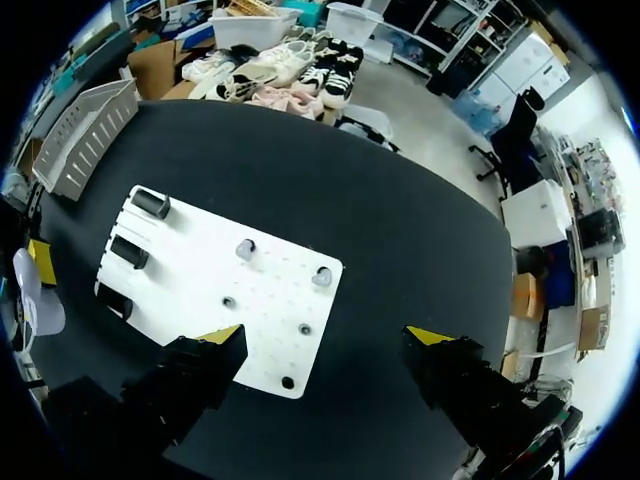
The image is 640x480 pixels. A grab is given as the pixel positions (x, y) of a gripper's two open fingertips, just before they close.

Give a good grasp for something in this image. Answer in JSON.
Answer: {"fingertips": [[229, 253], [263, 255]]}

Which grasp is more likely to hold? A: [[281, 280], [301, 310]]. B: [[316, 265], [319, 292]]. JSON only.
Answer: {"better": "B", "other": "misses"}

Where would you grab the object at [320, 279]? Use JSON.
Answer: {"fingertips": [[310, 265], [327, 296]]}

